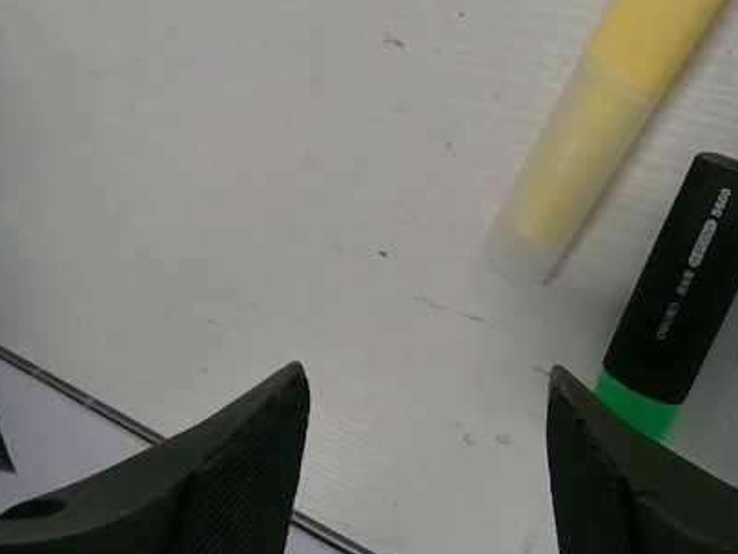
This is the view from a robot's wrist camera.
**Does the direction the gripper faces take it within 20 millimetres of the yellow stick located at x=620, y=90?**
no

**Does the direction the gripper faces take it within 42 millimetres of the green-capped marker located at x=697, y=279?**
no

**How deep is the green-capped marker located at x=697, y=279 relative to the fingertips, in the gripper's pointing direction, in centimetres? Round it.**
5

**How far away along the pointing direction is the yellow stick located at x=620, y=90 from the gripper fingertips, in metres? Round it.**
0.07

